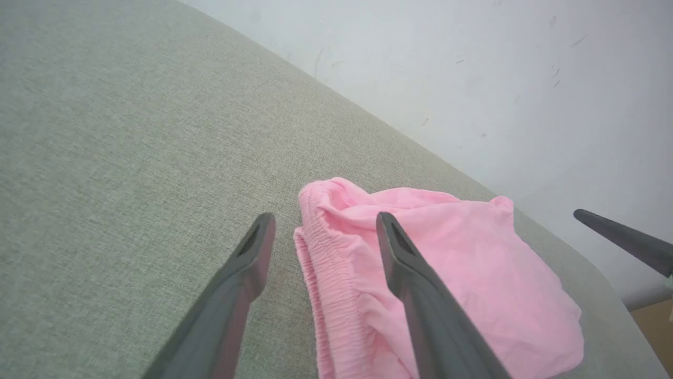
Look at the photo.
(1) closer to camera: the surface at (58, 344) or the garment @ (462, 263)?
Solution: The surface at (58, 344)
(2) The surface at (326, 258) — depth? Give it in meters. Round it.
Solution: 0.14m
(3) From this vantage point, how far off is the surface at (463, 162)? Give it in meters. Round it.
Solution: 0.63m
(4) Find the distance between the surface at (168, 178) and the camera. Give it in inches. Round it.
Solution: 6in
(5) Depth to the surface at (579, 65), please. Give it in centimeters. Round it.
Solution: 45cm
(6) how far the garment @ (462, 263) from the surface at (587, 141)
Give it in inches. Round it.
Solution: 22in
